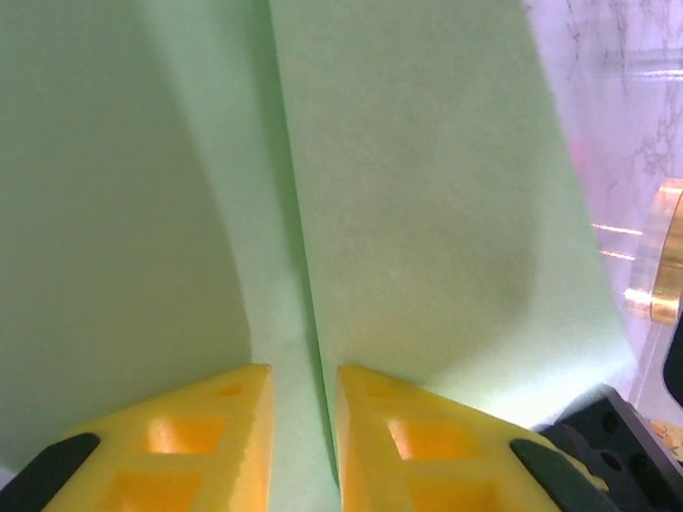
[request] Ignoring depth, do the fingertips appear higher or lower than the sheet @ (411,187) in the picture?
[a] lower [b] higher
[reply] [a] lower
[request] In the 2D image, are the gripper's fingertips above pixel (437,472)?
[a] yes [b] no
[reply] [a] yes
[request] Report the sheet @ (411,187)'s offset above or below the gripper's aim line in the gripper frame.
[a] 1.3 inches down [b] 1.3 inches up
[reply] [b] 1.3 inches up
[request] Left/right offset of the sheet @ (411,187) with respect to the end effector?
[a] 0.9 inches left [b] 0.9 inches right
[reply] [b] 0.9 inches right
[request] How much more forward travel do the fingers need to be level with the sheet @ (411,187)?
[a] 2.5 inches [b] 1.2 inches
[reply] [b] 1.2 inches
